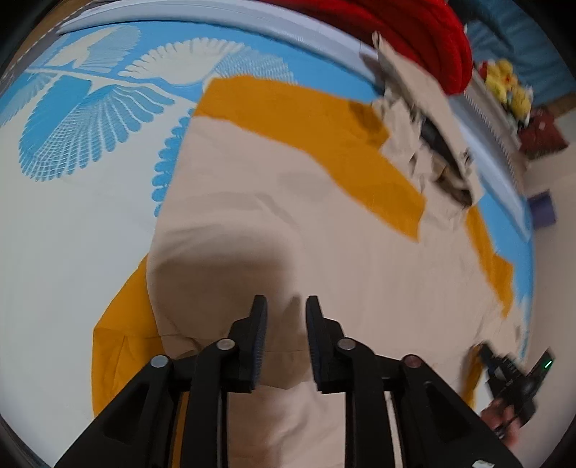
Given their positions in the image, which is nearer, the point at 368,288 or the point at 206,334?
the point at 206,334

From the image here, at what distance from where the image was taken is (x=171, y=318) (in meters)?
0.142

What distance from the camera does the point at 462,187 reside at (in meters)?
0.256

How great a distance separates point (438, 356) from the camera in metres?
0.228

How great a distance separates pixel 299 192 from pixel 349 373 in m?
0.148

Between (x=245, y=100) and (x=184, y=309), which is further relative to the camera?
(x=245, y=100)

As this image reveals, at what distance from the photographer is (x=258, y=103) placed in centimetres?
19.5

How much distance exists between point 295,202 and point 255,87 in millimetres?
147

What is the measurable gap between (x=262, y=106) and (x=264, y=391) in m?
0.267

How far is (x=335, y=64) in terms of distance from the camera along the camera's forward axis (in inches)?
11.06

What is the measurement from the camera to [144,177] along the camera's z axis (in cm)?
15.4

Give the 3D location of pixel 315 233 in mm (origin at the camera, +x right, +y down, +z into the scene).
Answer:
(24, -9, 185)

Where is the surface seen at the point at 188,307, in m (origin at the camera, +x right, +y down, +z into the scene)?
(-0.072, 0.046, 0.146)

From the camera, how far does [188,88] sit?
0.183 metres

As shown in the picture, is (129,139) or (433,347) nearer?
(129,139)

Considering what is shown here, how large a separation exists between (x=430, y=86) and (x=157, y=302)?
55.4 centimetres

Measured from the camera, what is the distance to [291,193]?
181 mm
